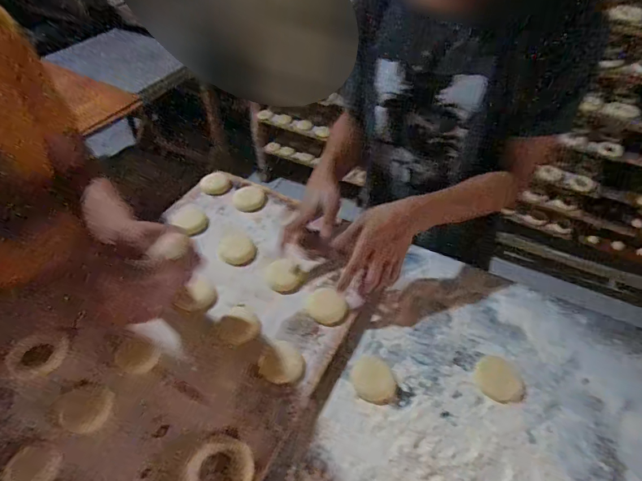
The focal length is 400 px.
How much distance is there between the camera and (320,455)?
1.684 feet

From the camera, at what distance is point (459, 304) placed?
657mm

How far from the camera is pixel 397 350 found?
0.61 m

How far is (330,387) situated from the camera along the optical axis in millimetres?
568

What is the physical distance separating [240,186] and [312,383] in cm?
45.0

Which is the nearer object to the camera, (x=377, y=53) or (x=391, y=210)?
(x=391, y=210)

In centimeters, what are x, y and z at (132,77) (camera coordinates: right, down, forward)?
(-56.9, -49.4, 120.0)

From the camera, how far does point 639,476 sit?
0.49 meters

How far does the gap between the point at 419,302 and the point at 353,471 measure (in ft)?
0.91

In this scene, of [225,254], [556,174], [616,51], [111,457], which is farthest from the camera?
[556,174]

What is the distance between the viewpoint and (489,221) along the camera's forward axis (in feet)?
2.91

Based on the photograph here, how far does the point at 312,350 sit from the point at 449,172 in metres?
0.41

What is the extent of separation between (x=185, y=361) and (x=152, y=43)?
1.02m

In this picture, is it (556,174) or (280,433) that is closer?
(280,433)

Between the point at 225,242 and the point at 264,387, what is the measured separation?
0.927 feet

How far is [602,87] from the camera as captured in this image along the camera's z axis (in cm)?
131.2

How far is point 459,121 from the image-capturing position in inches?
26.49

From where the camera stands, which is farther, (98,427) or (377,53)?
(377,53)

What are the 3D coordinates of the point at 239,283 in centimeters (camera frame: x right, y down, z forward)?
(-13.8, 7.3, 67.6)

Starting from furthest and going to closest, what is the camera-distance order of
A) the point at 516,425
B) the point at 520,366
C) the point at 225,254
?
the point at 225,254 > the point at 520,366 > the point at 516,425

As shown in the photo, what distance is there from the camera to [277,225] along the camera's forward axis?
2.420ft

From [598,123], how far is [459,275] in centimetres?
109.8

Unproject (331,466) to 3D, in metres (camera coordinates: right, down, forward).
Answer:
(0.013, 0.287, 0.505)
